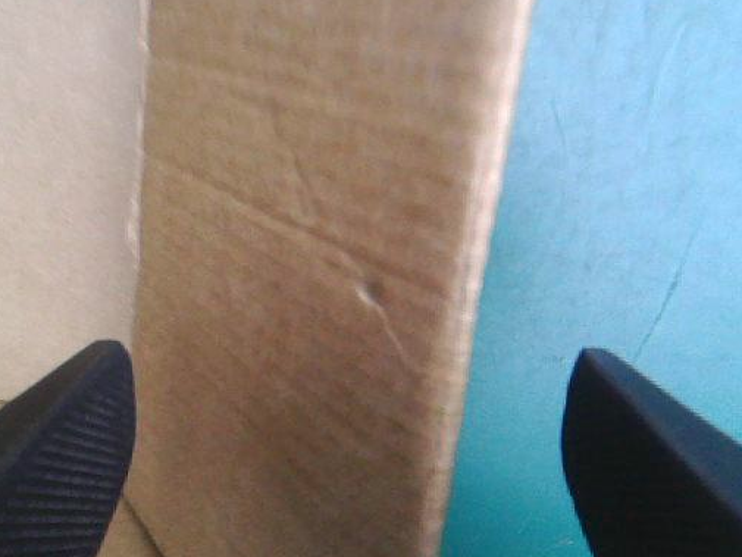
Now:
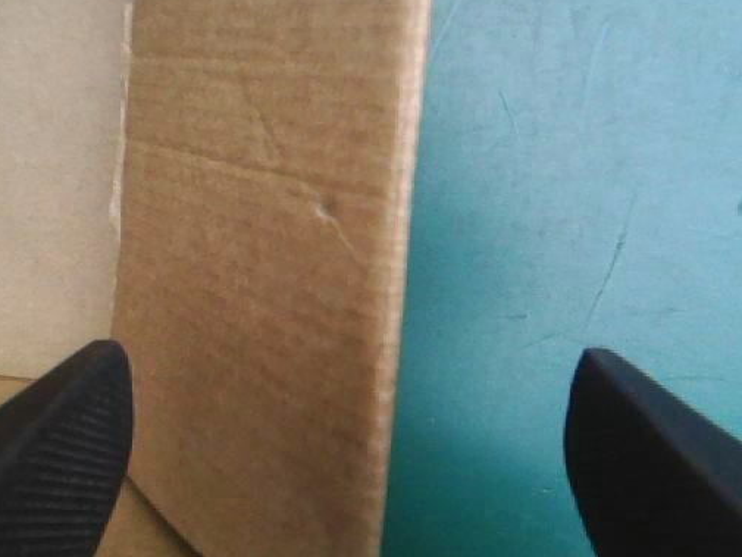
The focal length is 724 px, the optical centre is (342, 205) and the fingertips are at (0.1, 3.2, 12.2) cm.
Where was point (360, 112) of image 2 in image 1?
[420, 181]
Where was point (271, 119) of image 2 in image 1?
[306, 166]
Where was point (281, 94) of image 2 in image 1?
[320, 137]
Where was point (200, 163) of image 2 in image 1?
[224, 201]
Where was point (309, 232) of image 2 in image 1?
[349, 316]
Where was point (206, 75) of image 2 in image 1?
[231, 94]
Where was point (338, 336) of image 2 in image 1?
[380, 448]
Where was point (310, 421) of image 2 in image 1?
[344, 533]
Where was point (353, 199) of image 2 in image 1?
[405, 288]
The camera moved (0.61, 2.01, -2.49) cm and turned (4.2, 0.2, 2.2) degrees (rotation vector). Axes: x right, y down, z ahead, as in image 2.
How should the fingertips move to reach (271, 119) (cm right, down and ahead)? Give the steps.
Same point in image 1: (306, 166)
Lens distortion: small
Corrected for the turn = (306, 166) rotated by (-4.2, -0.2, -2.2) degrees = (303, 221)
Shift in y = 221 - 119 = 102 px
Pixels from centre = 221 - 205 = 16 px
Depth = (focal length × move down - pixels from centre × move ahead) / shift = (724 × 2.01 - 16 × (-2.49)) / 102 = (1455.24 - (-39.84)) / 102 = 1495.08 / 102 = 14.7 cm
Right of the camera = (x - centre x) × depth / focal length = (271 - 342) × 14.7 / 724 = -1.4 cm
Down from the camera = (y - centre y) × depth / focal length = (119 - 205) × 14.7 / 724 = -1.7 cm
From the fingertips = (right, down, depth) - fingertips = (-1.4, -1.7, 14.7) - (0.1, 3.2, 12.2) = (-1.5, -4.9, 2.5) cm
If I closed now, would that point be between the fingertips? no
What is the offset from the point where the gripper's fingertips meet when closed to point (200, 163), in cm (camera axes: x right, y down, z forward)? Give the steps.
Same point in image 1: (224, 201)
Lens distortion: small
Corrected for the turn = (224, 201) rotated by (-4.2, -0.2, -2.2) degrees = (222, 259)
Shift in y = 259 - 163 = 96 px
Pixels from centre = 259 - 205 = 54 px
Depth = (focal length × move down - pixels from centre × move ahead) / shift = (724 × 2.01 - 54 × (-2.49)) / 96 = (1455.24 - (-134.46)) / 96 = 1589.7 / 96 = 16.6 cm
Right of the camera = (x - centre x) × depth / focal length = (200 - 342) × 16.6 / 724 = -3.3 cm
Down from the camera = (y - centre y) × depth / focal length = (163 - 205) × 16.6 / 724 = -1.0 cm
From the fingertips = (right, down, depth) - fingertips = (-3.3, -1.0, 16.6) - (0.1, 3.2, 12.2) = (-3.4, -4.2, 4.4) cm
If I closed now, would that point be between the fingertips? no
